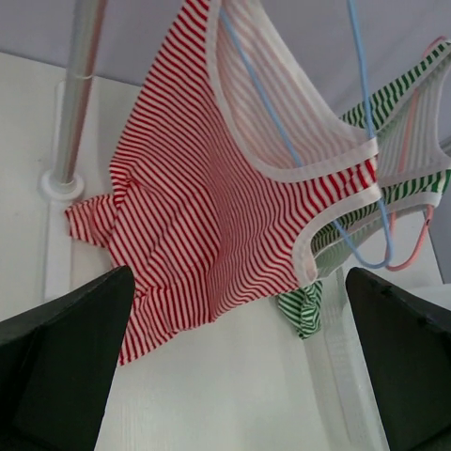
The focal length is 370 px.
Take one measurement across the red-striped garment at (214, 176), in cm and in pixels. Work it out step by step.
Actual size ≈ 30.6 cm
Endpoints: (160, 50), (266, 296)
Size in pixels = sqrt((266 - 160)^2 + (296 - 50)^2) = 268 px
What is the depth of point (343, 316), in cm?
55.0
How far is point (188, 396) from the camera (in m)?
0.510
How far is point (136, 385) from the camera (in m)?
0.487
